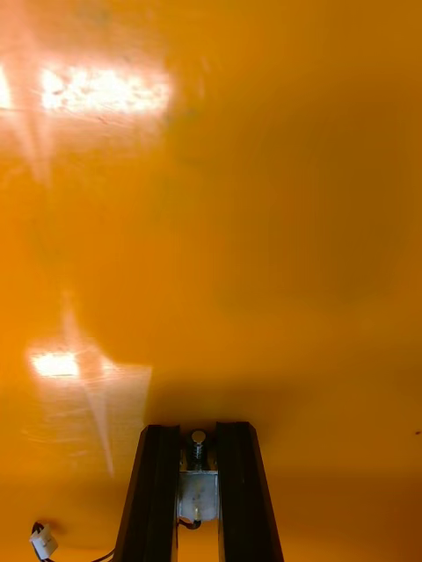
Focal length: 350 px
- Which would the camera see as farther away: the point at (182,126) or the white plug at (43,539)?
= white plug at (43,539)
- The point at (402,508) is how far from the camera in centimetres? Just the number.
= 10.9
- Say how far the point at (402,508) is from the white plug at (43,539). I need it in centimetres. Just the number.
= 11.6
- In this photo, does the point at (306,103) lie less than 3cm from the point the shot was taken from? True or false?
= False
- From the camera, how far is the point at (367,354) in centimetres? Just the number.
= 8.5
